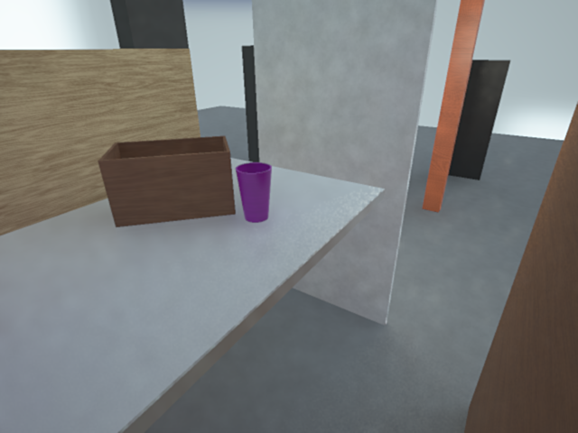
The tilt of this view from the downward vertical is 64 degrees.
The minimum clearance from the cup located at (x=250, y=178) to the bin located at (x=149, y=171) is 13 mm.
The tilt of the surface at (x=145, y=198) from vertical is 0 degrees.
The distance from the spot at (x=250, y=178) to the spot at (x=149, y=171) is 202 mm.
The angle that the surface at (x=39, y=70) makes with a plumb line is 0 degrees.
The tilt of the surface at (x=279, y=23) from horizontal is 90 degrees.
